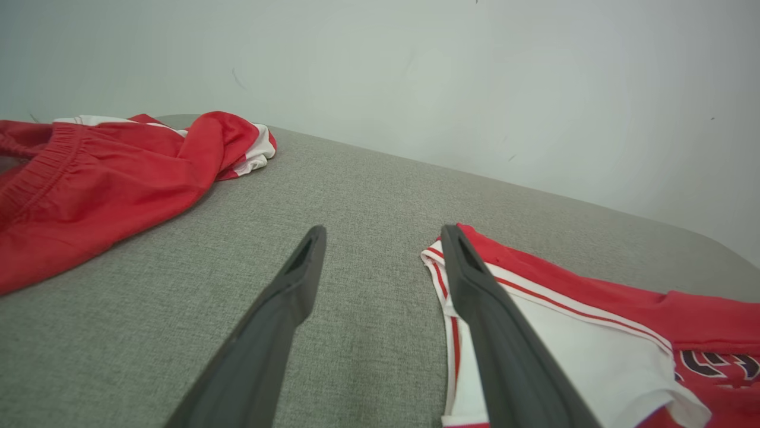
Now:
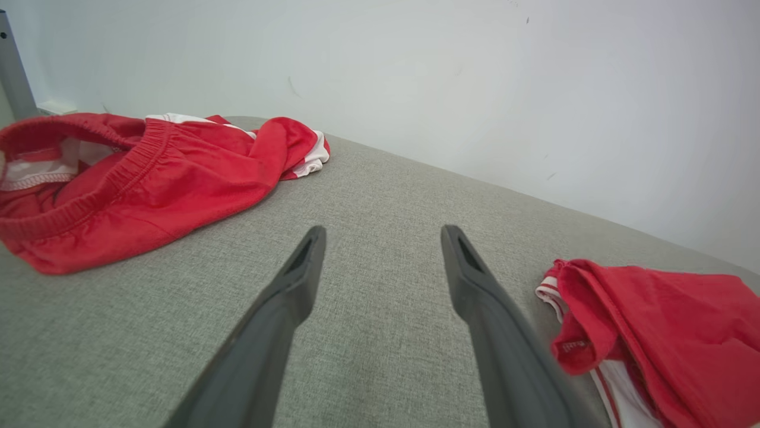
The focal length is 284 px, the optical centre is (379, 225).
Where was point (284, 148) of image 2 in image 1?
[219, 145]
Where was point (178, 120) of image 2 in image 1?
[93, 122]
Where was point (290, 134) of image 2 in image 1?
[226, 130]
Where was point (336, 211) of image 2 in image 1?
[282, 210]
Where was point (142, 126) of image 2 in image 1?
[49, 132]
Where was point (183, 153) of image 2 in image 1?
[98, 158]
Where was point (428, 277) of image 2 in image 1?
[383, 272]
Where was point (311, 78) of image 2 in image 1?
[257, 70]
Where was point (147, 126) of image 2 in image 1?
[54, 131]
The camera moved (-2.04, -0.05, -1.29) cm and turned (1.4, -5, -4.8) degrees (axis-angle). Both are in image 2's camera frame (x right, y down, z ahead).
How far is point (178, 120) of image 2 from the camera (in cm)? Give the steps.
Same point in image 1: (93, 122)
Lens distortion: too large to triangulate
Estimated depth ≈ 23.4 cm
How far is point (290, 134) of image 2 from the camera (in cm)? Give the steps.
Same point in image 1: (226, 130)
Lens distortion: small
Without the rotation = (226, 130) rotated by (-1.4, 5, 4.8) degrees = (265, 130)
Parallax in x = 265 − 290 = -25 px
Pixels from centre = 265 − 379 = -114 px
Depth = (focal length × move right − pixels from centre × move ahead) / parallax = (284 × (-2.04) − (-114) × (-1.29)) / (-25) = (-579.36 − 147.06) / (-25) = -726.42 / (-25) = 29.1 cm
